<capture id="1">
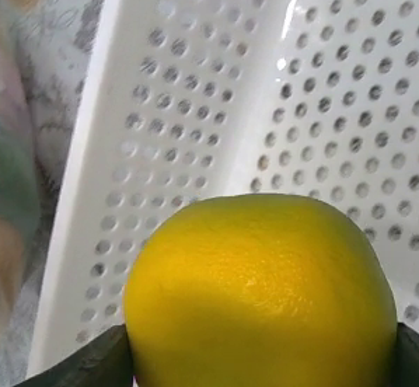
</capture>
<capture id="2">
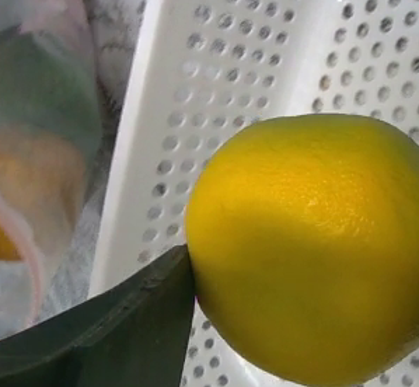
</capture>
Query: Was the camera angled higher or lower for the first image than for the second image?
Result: higher
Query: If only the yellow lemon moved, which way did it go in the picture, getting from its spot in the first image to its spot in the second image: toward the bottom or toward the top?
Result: toward the top
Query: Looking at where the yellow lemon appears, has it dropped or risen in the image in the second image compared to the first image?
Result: risen
